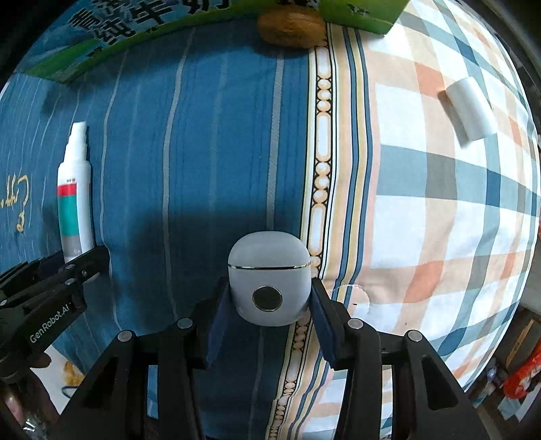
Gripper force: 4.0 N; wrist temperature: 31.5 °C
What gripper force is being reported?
The reported gripper force is 4.0 N.
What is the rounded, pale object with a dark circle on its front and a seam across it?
It is a small pale container with a lid seam and a dark round spot.
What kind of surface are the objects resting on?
They are resting on a patterned cloth with blue, striped and plaid areas.
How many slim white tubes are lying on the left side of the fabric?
One tube
Quick check: width of the case at x=268, y=281?
about 4.1 centimetres
